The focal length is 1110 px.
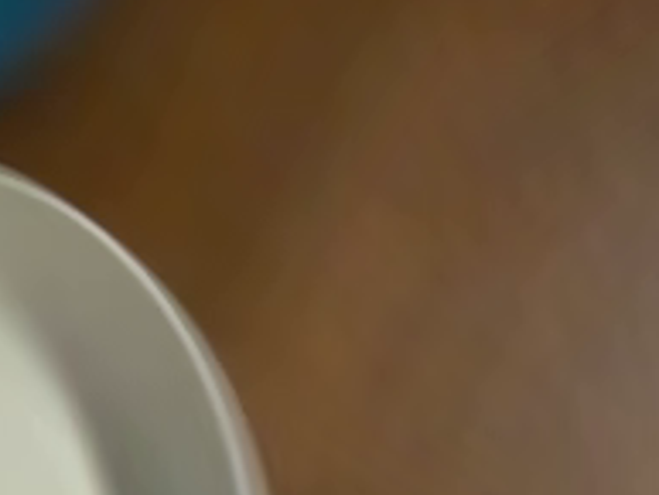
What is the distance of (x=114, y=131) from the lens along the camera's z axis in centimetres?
28.9

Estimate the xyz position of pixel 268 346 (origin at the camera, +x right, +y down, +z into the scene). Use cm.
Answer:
(-1.5, 2.4, 27.0)

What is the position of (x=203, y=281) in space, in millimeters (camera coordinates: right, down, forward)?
(-31, 8, 276)

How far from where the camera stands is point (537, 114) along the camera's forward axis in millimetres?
286

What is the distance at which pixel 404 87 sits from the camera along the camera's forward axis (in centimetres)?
28.9

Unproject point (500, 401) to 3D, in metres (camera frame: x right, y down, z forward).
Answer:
(0.037, 0.035, 0.265)

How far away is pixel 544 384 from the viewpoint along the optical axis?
0.873 ft

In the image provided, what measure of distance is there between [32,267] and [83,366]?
0.092ft

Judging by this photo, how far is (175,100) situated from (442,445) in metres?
0.109

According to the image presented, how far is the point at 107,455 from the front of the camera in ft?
0.864

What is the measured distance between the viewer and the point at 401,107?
0.943 ft

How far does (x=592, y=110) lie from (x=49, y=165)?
0.132 metres

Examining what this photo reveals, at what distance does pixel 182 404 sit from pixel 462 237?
0.077m

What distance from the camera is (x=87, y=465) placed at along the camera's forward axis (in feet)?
0.863

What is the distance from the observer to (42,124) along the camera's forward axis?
11.44 inches

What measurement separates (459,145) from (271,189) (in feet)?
0.149

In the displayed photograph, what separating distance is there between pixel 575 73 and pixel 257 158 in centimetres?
7.7

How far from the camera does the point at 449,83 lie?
0.948ft
